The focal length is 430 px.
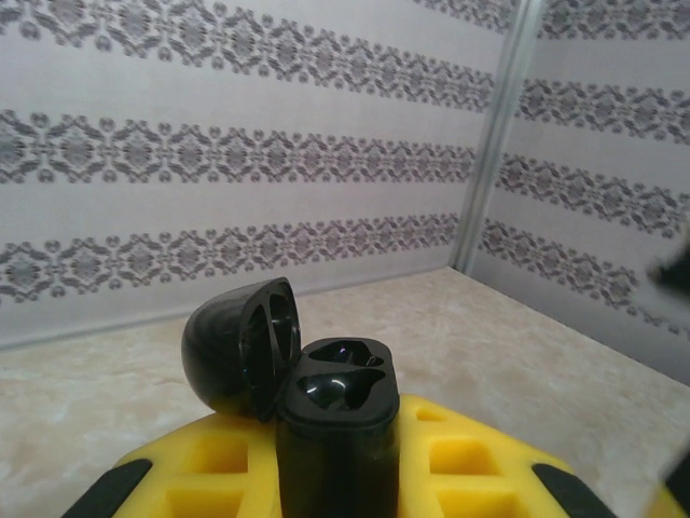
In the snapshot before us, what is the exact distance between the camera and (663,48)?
1.987ft

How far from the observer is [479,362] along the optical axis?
1.817 ft

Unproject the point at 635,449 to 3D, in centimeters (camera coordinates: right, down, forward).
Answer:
(31.3, 19.6, 44.0)

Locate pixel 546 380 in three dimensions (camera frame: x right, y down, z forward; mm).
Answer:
(265, 150, 536)

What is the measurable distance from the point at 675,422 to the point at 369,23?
0.64 m

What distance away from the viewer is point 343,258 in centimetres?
73.0

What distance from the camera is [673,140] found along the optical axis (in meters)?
0.61

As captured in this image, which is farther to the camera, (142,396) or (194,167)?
(194,167)

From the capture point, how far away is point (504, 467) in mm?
62

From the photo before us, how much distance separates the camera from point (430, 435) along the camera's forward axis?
0.232 ft

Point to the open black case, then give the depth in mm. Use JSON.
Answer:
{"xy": [336, 394], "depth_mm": 81}

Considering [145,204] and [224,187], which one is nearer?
[145,204]

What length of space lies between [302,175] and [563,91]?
480 millimetres

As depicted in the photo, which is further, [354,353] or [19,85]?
[19,85]

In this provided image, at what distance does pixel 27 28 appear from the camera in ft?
1.27

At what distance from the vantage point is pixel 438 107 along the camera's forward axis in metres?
0.73

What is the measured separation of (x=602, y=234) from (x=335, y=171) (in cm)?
45.6

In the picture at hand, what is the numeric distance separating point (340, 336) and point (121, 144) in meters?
0.34
